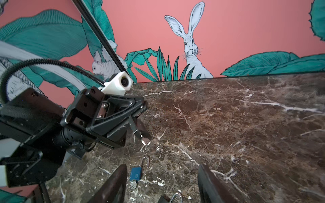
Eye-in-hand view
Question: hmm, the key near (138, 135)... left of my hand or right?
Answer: Left.

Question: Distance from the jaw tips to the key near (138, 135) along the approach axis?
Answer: 5.1 cm.

